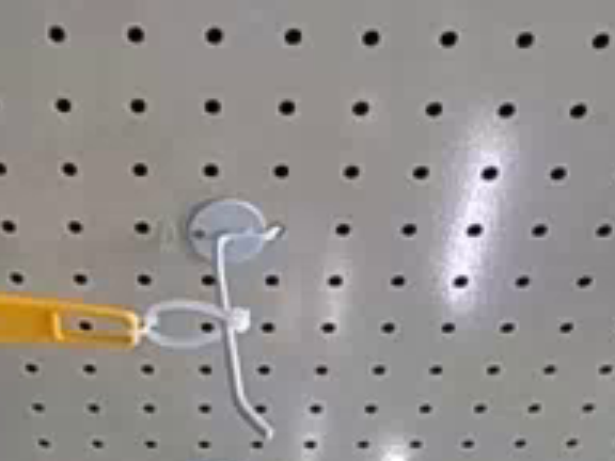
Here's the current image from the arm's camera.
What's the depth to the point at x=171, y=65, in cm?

Somewhere near 25.2 centimeters.

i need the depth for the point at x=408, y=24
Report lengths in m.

That's 0.257 meters.

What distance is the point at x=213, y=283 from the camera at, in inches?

That's 12.5 inches.

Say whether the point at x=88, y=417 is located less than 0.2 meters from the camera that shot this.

No.

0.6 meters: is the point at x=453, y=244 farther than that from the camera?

No.

